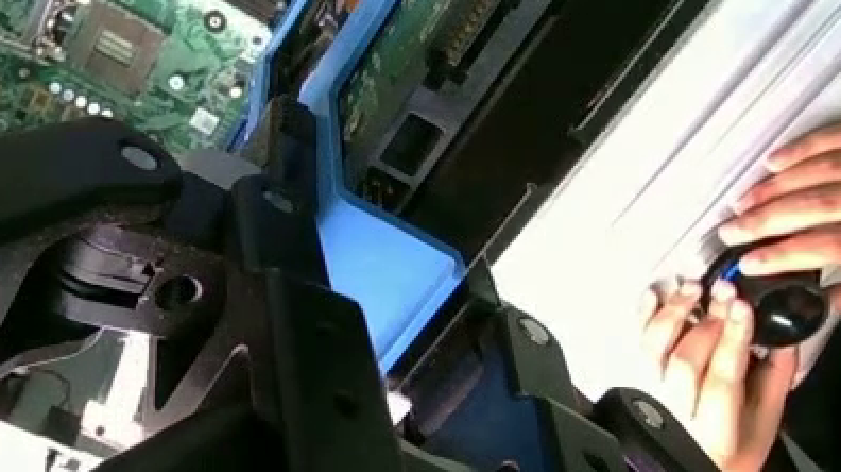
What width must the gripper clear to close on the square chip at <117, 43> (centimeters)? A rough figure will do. Approximately 4 centimeters
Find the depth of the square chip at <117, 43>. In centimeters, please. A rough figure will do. Approximately 43 centimeters
